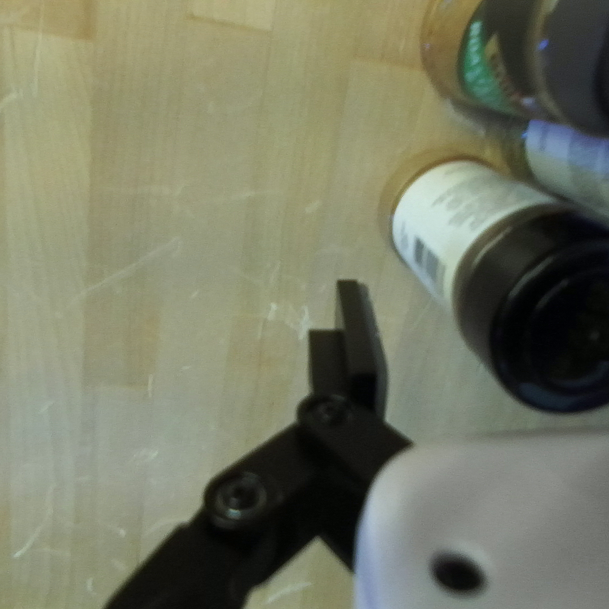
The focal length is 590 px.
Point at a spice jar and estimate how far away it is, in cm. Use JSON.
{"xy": [593, 310], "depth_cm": 12.9}
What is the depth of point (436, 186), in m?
0.187
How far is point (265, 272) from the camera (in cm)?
23.1
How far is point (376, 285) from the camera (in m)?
0.238
